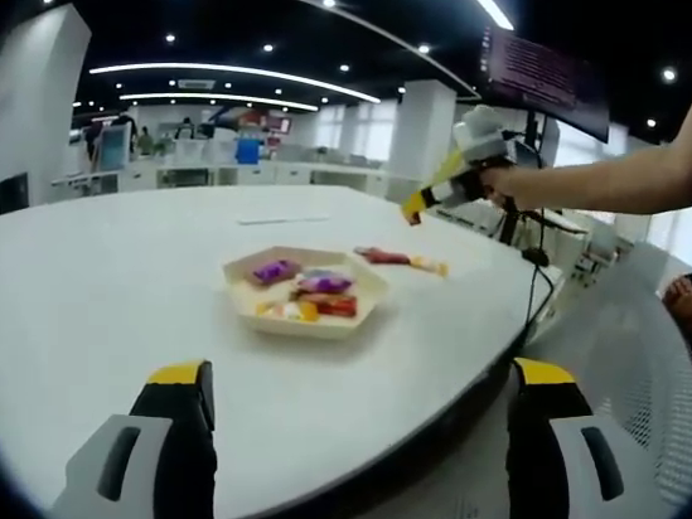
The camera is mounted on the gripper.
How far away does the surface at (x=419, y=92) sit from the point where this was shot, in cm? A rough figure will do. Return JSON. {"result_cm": 368}
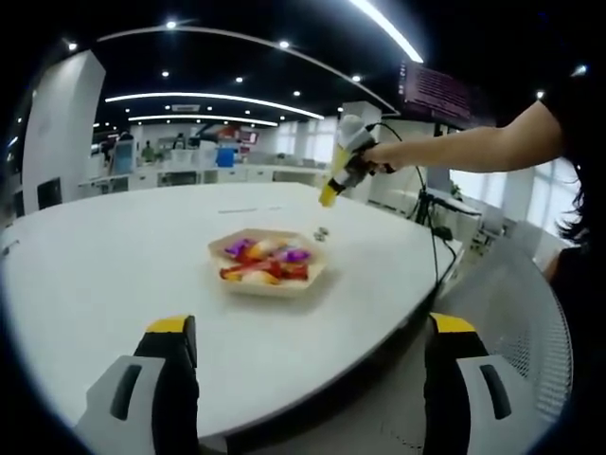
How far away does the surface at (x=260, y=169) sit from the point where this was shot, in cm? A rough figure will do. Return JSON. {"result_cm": 254}
